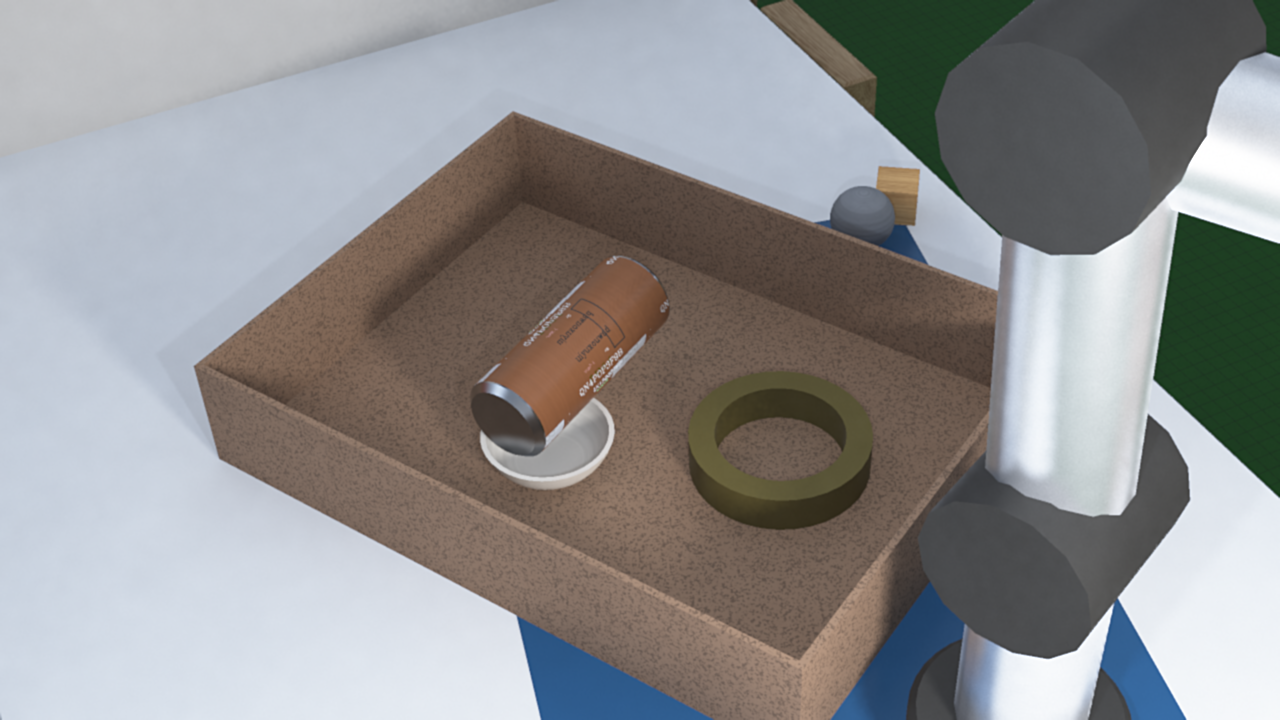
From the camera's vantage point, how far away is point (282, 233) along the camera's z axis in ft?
4.005

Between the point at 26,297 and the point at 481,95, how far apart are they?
366 mm

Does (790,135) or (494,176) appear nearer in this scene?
(494,176)

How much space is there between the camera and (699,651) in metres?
0.875

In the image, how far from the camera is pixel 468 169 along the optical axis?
1.162m

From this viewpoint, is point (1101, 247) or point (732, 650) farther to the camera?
point (732, 650)

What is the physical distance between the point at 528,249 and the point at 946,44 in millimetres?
1902

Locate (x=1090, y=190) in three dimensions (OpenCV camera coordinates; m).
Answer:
(0.152, -0.057, 0.598)

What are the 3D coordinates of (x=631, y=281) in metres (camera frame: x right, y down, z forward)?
(-0.005, -0.046, 1.041)

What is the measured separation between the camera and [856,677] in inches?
36.03

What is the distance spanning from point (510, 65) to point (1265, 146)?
835 mm

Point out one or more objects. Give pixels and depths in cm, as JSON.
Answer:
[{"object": "can", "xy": [569, 356], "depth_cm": 100.1}]

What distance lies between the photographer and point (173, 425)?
1082mm

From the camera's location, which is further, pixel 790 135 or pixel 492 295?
pixel 790 135

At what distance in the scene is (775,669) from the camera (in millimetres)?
846

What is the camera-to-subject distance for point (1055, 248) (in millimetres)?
622

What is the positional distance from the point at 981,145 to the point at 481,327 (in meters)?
0.564

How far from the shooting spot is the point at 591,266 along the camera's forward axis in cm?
117.7
